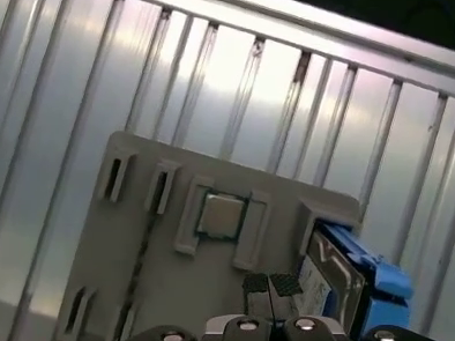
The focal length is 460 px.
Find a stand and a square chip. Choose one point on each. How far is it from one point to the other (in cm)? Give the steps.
Stand: at (149, 251), depth ≈ 36.1 cm
Square chip: at (217, 216), depth ≈ 35.4 cm
Difference in the image plane ≈ 6.1 cm
Depth difference = 36.1 − 35.4 = 0.7 cm
Straight-line distance = √(difference in the image plane² + depth difference²) = √(6.1² + 0.7²) = 6.1 cm
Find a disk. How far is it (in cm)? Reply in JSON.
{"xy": [335, 282], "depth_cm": 25.4}
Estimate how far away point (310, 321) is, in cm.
11.8
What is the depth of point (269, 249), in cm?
36.3
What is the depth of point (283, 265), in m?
0.359
